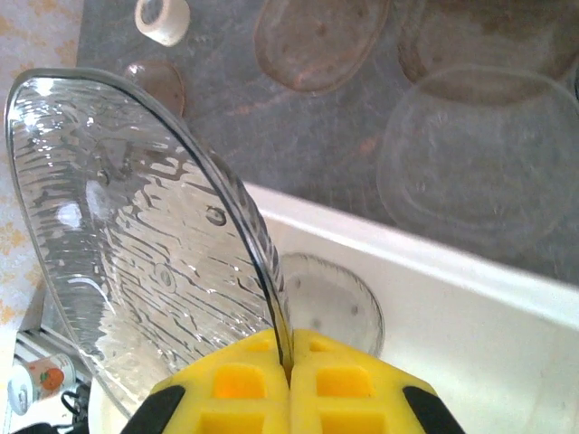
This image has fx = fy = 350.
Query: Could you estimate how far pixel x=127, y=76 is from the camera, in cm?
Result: 53.7 cm
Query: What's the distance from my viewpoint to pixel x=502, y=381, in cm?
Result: 28.8 cm
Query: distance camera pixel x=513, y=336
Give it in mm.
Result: 285 mm
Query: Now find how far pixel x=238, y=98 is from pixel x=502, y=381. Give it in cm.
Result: 39.4 cm
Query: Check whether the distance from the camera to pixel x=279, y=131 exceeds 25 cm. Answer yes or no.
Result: Yes
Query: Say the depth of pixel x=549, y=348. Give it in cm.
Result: 27.4 cm
